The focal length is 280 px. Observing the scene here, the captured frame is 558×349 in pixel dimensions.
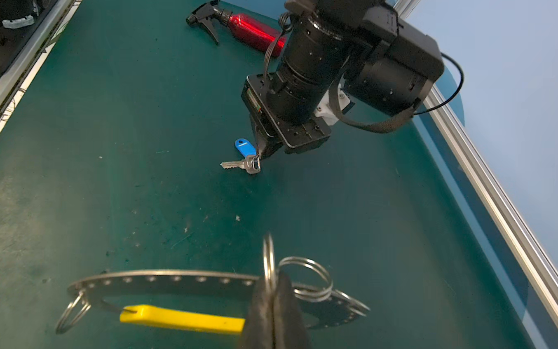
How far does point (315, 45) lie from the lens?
0.230 metres

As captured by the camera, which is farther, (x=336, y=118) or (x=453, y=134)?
(x=453, y=134)

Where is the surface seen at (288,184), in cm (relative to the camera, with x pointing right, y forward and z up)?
(1.3, 41.5, -1.0)

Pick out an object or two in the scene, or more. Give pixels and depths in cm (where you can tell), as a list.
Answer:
- silver key [238,164]: 39.2 cm
- keyring [169,283]

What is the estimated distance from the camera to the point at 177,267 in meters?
0.298

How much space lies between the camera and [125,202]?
0.302 meters

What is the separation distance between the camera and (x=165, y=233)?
1.007 ft

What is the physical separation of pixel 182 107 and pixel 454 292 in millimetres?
479

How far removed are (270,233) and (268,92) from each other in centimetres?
16.7

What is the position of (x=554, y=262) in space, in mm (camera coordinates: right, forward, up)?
(413, 459, -120)

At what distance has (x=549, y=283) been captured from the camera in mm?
421

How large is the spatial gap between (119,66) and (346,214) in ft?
1.310

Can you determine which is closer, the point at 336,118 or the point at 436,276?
the point at 336,118

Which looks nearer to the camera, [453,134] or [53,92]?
[53,92]

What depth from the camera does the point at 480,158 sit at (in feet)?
1.682

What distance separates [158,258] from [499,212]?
509 millimetres

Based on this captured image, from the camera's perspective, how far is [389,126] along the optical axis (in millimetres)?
262

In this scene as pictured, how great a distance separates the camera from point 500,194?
47.5cm
